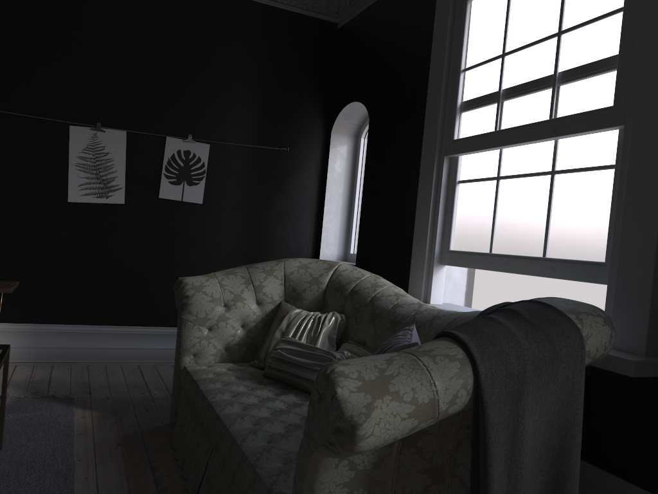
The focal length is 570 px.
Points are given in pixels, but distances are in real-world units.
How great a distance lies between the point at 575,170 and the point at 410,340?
122cm

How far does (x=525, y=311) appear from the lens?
1.68 meters

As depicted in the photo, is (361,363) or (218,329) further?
(218,329)

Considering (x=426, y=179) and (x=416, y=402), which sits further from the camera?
(x=426, y=179)

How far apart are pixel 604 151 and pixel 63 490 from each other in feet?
9.82

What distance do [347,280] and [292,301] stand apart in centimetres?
41

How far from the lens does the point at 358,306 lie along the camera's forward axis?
137 inches

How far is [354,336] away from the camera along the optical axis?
3.41 m

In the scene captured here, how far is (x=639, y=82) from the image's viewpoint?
2.46 metres

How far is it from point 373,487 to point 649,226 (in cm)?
162

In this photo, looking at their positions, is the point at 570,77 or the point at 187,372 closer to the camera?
the point at 570,77

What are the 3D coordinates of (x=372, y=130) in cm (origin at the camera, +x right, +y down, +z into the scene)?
(38, -112, 500)

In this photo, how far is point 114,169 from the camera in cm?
510

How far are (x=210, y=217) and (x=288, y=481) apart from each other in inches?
152

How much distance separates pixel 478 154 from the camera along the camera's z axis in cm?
359

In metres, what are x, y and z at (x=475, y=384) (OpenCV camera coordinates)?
(0.37, 0.32, 1.45)

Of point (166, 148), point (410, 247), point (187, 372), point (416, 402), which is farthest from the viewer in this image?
point (166, 148)

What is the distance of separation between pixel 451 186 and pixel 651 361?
6.00ft

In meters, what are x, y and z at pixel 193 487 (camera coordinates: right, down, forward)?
(-0.64, 1.08, 2.69)

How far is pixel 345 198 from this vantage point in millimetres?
5938

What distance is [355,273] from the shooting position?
3753 millimetres

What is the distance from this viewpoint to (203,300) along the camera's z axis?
12.0 feet

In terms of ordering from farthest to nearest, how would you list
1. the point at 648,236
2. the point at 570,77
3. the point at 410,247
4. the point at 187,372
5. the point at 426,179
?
the point at 410,247 → the point at 426,179 → the point at 187,372 → the point at 570,77 → the point at 648,236
